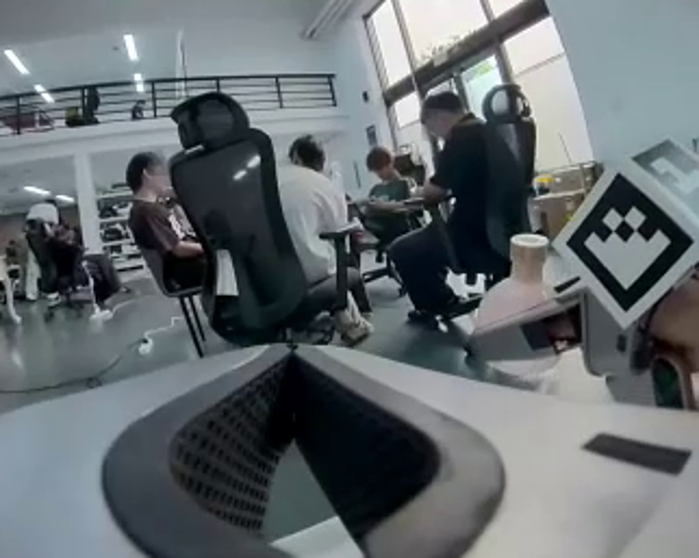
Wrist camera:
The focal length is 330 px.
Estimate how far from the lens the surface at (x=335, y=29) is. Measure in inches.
approximately 234.4in

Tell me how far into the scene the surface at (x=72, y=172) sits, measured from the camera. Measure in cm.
approximately 443.3cm

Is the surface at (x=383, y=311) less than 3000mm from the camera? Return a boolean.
true

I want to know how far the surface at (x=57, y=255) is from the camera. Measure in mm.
approximately 2909mm

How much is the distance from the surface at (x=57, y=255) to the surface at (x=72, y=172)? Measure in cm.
approximately 278.7cm

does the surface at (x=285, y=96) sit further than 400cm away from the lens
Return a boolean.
true

